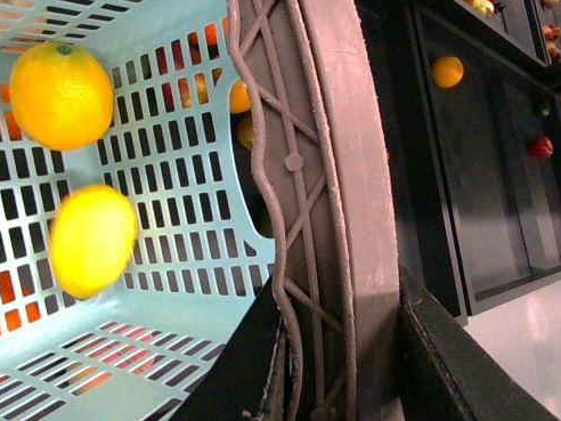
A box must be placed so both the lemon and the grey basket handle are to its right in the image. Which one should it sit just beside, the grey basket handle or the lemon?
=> The lemon.
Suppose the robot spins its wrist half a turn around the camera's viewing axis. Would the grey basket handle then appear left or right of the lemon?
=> Left.
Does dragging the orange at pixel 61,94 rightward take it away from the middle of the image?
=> No.
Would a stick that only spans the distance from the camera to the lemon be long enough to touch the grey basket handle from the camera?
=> Yes.
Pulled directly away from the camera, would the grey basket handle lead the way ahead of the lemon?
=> No.
